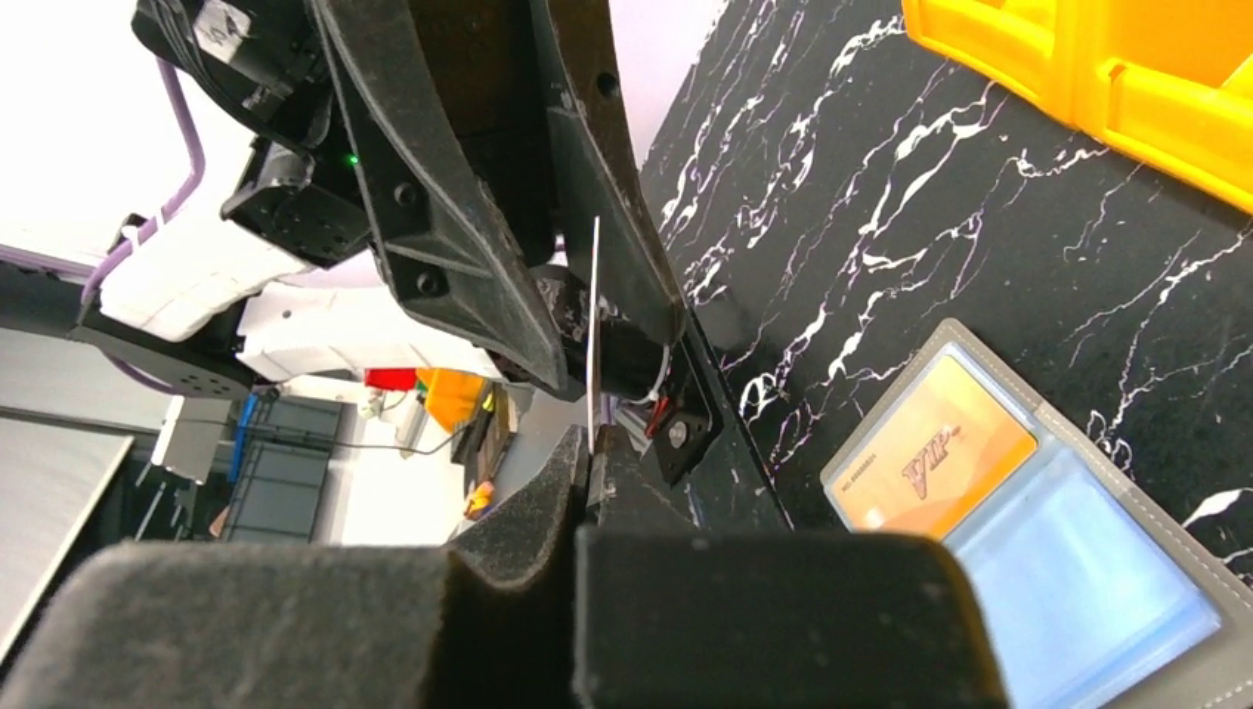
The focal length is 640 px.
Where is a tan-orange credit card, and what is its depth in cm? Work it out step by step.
Position in the image: (950, 443)
Opposite edges: (884, 422), (971, 510)
Apparent size = sqrt((971 - 884)^2 + (510 - 422)^2) = 124 px
Physical size: about 5.3 cm
Depth = focal length * physical size / apparent size = 640 * 5.3 / 124 = 27.4 cm
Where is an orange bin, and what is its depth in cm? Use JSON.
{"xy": [1134, 67], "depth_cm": 19.3}
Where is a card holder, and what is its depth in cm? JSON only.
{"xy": [1116, 606], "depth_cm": 18.8}
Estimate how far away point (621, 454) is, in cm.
12.0
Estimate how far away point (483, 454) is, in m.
0.977
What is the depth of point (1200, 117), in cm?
17.6
